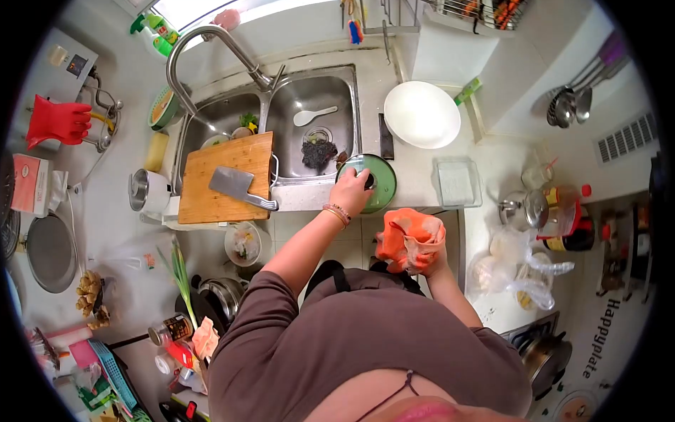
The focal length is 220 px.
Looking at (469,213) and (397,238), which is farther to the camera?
(469,213)

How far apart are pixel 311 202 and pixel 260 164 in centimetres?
20.5

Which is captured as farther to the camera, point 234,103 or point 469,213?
point 234,103

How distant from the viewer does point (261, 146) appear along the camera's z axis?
645 millimetres

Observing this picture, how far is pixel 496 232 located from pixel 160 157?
124.1cm

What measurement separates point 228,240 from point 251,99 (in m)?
0.838

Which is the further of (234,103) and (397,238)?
(234,103)

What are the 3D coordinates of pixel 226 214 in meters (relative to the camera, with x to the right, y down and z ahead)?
(-0.341, 0.013, 0.608)

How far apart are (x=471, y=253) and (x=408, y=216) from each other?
10.01 inches

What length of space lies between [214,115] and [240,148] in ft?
1.576

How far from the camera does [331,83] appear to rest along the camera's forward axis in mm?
677

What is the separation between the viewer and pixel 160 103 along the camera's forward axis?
2.128 ft

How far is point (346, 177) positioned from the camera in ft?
1.623

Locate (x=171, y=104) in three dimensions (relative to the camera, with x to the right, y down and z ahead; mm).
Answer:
(-652, -419, 597)

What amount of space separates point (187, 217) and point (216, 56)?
2.310 feet

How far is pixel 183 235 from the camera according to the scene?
96.6 cm

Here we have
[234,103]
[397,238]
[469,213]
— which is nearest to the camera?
[397,238]

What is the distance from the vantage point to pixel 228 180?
62.6cm

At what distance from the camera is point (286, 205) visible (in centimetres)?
61.2

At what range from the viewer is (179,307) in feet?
2.277

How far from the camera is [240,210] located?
60.5 cm

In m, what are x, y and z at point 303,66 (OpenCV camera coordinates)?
(-0.121, -0.530, 0.668)

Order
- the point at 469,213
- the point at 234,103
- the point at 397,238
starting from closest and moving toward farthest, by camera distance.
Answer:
the point at 397,238, the point at 469,213, the point at 234,103
